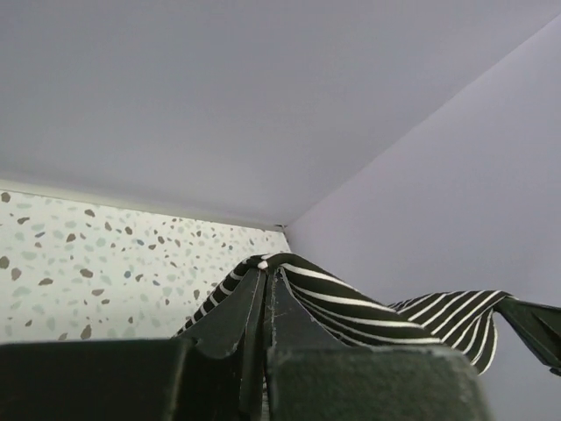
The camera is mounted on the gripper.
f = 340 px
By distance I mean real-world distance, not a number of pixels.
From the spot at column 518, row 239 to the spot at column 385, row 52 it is 19.5 in.
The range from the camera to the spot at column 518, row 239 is 29.3 in.
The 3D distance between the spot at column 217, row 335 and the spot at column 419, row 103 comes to 34.5 in.
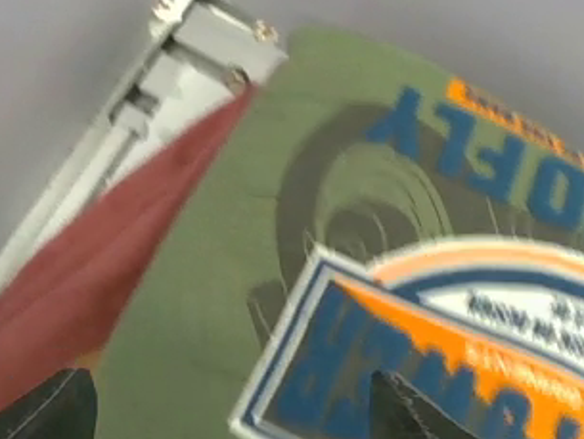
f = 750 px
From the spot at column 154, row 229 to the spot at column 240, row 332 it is 2.5 in.
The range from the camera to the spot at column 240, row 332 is 8.9 in.
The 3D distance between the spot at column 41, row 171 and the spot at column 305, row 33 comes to 5.4 in.
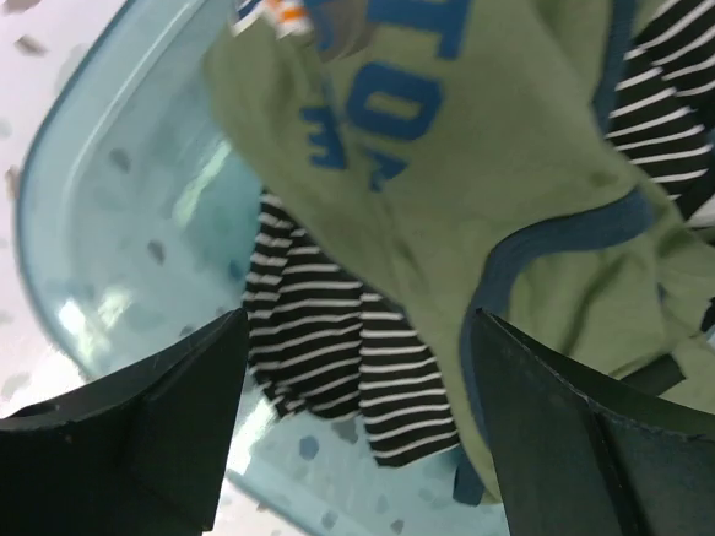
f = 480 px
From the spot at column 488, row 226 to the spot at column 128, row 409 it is 5.4 in.
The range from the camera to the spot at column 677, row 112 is 7.1 in.
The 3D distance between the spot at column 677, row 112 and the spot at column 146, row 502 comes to 8.3 in.
